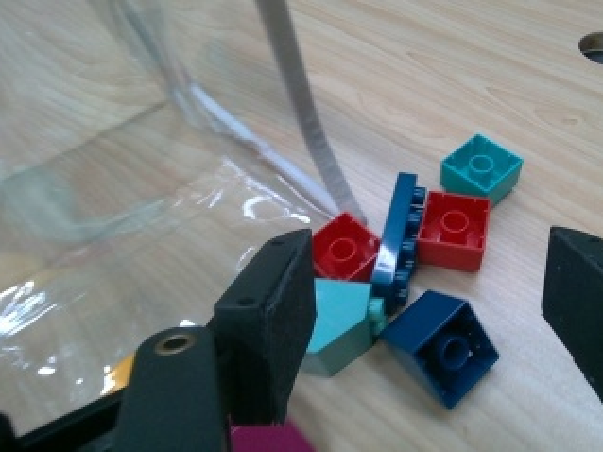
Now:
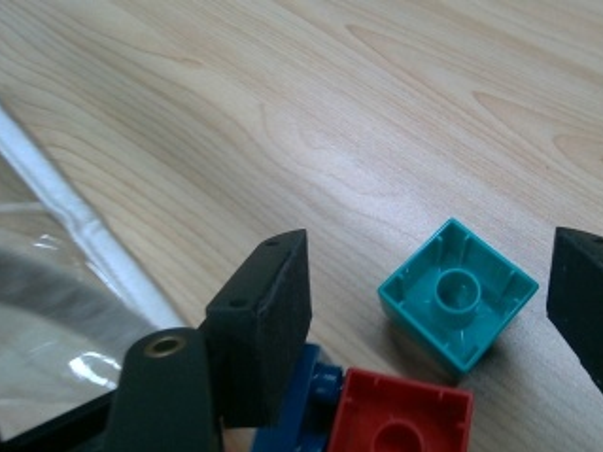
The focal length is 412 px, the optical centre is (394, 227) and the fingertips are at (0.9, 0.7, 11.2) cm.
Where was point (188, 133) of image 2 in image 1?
[316, 108]
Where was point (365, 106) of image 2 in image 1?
[421, 94]
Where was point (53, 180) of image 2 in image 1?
[244, 129]
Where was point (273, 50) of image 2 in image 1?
[362, 65]
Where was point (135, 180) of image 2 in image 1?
[289, 131]
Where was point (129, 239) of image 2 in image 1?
[291, 158]
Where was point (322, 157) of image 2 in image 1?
[398, 119]
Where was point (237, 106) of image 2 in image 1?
[344, 94]
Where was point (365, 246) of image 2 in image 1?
[428, 161]
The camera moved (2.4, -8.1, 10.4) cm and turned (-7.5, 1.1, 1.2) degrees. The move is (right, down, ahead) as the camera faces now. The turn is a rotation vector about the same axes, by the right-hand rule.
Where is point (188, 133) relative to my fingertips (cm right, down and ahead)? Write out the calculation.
Same point in image 1: (316, 108)
Lens distortion: small
With the camera's turn undone = (316, 108) rotated by (7.5, -1.1, -1.2) degrees = (301, 48)
Shift in x = 301 − 188 = 113 px
Pixels from centre = 301 − 394 = -93 px
Depth = (focal length × move right − pixels from centre × move ahead) / shift = (412 × 2.4 − (-93) × 10.4) / 113 = (988.8 − (-967.2)) / 113 = 1956 / 113 = 17.3 cm
Right of the camera = (x − centre x) × depth / focal length = (188 − 394) × 17.3 / 412 = -8.7 cm
Down from the camera = (y − centre y) × depth / focal length = (133 − 227) × 17.3 / 412 = -3.9 cm
Offset = (right, down, depth) − fingertips = (-8.7, -3.9, 17.3) − (0.9, 0.7, 11.2) = (-9.6, -4.6, 6.1) cm
Between the fingers? no
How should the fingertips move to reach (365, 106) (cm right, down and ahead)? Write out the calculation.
Same point in image 1: (421, 94)
Lens distortion: small
With the camera's turn undone = (421, 94) rotated by (7.5, -1.1, -1.2) degrees = (411, 31)
Shift in y = 31 − 106 = -75 px
Pixels from centre = 31 − 227 = -196 px
Depth = (focal length × move down − pixels from centre × move ahead) / shift = (412 × (-8.1) − (-196) × 10.4) / (-75) = (-3337.2 − (-2038.4)) / (-75) = -1298.8 / (-75) = 17.3 cm
Right of the camera = (x − centre x) × depth / focal length = (365 − 394) × 17.3 / 412 = -1.2 cm
Down from the camera = (y − centre y) × depth / focal length = (106 − 227) × 17.3 / 412 = -5.1 cm
Offset = (right, down, depth) − fingertips = (-1.2, -5.1, 17.3) − (0.9, 0.7, 11.2) = (-2.1, -5.8, 6.1) cm
Between the fingers? no
